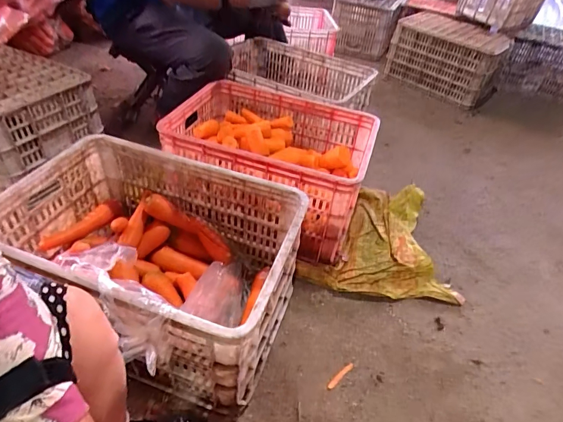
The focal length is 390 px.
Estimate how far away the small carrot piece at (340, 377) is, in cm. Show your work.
Endpoints: (352, 363), (327, 389)
Real size ~ 7.4 cm
Size in pixels = sqrt((352 - 327)**2 + (389 - 363)**2) = 36 px
Depth = focal length * real size / size in pixels = 390 * 7.4 / 36 = 80.2 cm
